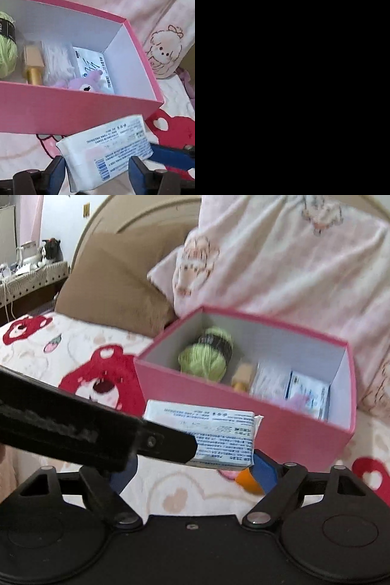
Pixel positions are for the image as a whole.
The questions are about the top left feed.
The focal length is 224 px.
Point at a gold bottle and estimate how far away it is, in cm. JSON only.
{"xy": [32, 67], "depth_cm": 34.5}
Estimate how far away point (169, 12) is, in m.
0.45
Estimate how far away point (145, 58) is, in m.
0.36
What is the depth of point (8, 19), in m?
0.33
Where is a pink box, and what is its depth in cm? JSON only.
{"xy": [45, 106], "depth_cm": 26.1}
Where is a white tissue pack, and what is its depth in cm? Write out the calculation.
Pixel: (108, 152)
Opposite edges: (97, 126), (114, 177)
Apparent size = sqrt((114 - 97)**2 + (177 - 126)**2) = 54 px
Real size ~ 4.0 cm
Distance = focal length * real size / apparent size = 224 * 4.0 / 54 = 16.6 cm
